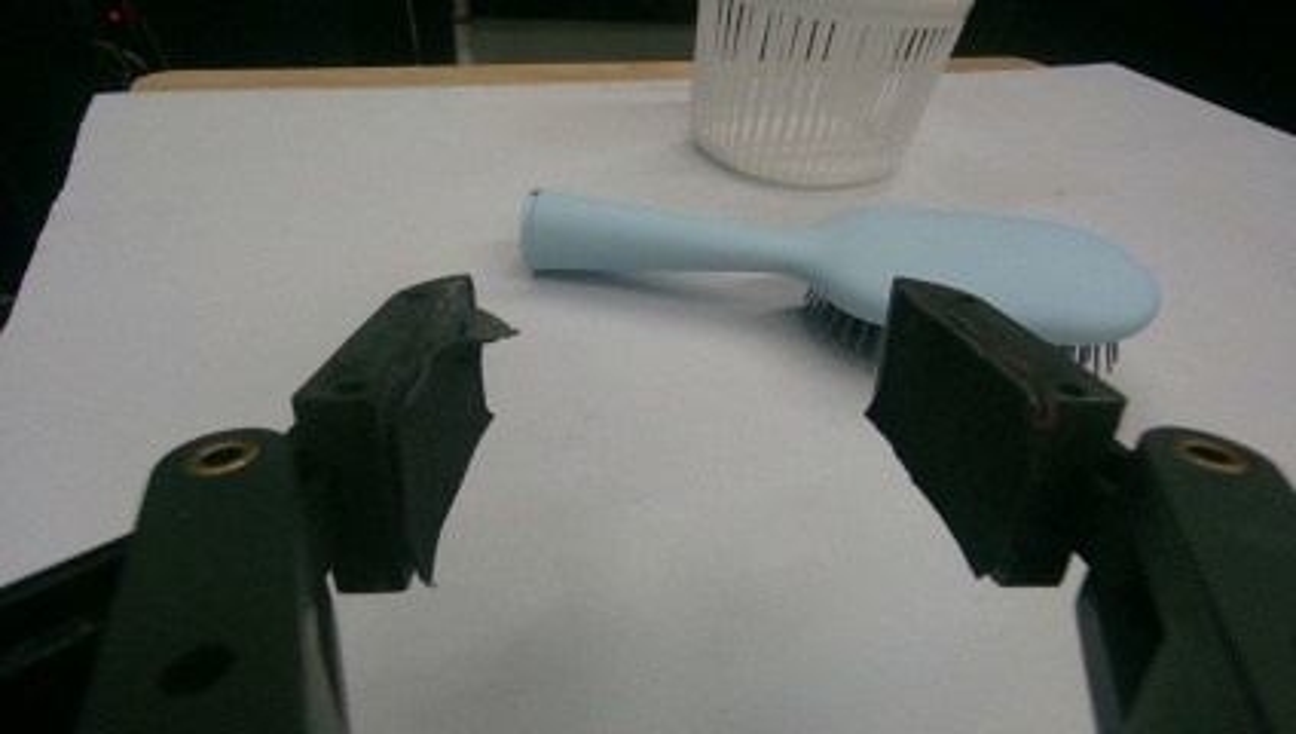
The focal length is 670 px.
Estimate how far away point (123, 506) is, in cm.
16.4
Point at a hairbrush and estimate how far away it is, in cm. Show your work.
Location: (854, 264)
Edges: (527, 207), (1155, 307)
Apparent span = √((1155 − 527)² + (307 − 207)²) = 636 px
Actual span ≈ 21.9 cm
Distance = focal length × actual span / apparent span = 670 × 21.9 / 636 = 23.1 cm
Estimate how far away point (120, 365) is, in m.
0.200
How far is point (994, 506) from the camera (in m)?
0.084
